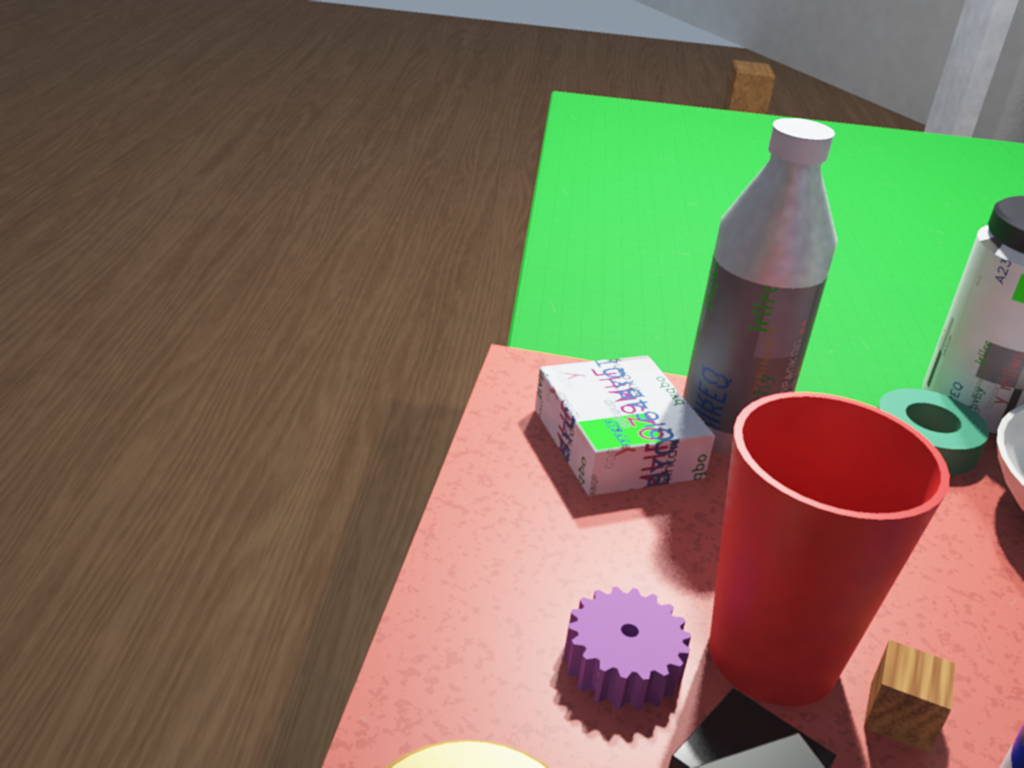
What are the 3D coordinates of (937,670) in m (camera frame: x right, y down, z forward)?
(0.175, 0.118, 0.409)

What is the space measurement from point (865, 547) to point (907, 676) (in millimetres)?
83

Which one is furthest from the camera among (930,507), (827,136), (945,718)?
(827,136)

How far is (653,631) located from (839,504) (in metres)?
0.10

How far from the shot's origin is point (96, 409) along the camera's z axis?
1836 mm

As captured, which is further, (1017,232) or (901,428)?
(1017,232)

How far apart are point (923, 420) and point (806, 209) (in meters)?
0.19

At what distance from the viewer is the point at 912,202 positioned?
0.95m

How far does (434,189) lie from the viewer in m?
2.87

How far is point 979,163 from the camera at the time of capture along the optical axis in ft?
3.50

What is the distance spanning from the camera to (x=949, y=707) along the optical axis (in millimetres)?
393

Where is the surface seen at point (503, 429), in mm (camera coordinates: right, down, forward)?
(-5, 26, 573)

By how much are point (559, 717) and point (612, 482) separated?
0.15 metres

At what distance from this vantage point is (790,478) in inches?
17.02

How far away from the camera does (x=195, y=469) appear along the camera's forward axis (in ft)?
5.63

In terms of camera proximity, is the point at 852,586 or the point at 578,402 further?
the point at 578,402

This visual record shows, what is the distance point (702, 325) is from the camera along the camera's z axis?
0.55 metres
